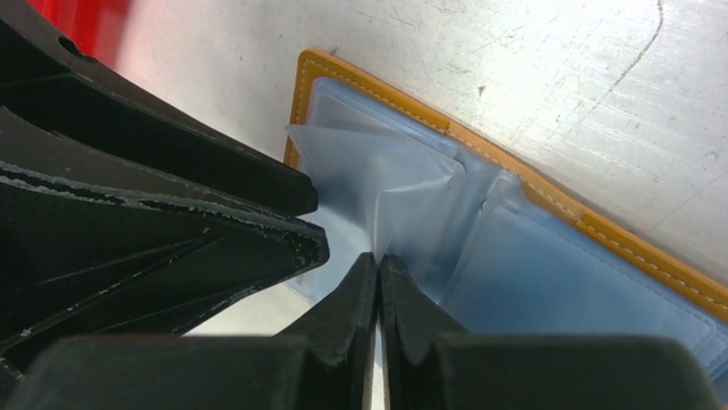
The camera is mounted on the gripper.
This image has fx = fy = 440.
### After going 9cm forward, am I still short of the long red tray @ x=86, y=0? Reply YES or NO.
YES.

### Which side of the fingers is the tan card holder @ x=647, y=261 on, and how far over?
Right 6.4cm.

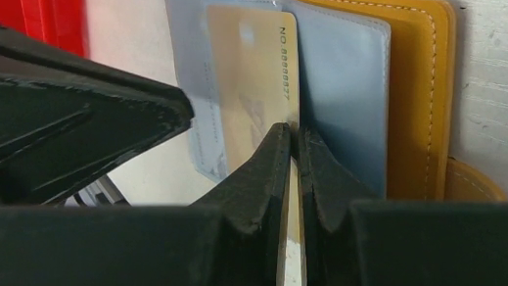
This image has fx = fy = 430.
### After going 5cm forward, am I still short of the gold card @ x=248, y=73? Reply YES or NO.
NO.

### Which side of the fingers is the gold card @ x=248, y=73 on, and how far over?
Left 1.7cm.

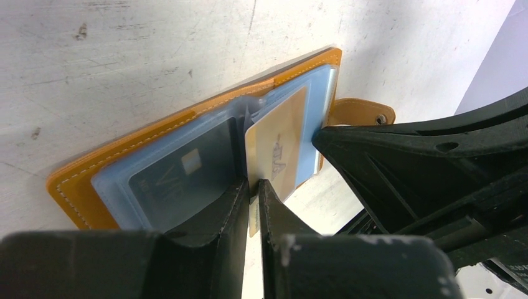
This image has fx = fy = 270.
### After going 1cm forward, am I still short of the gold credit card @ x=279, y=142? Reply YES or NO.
YES.

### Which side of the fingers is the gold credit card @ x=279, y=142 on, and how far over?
Right 1.5cm.

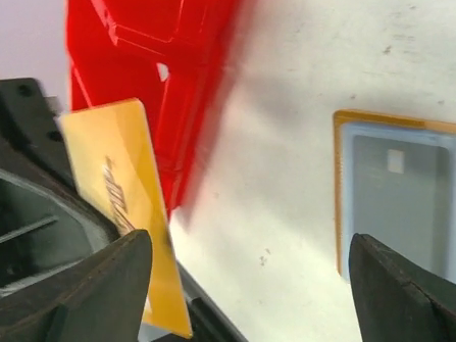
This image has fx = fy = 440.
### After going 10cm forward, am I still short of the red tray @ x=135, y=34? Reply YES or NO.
YES.

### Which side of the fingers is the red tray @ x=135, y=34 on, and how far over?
Left 8.1cm.

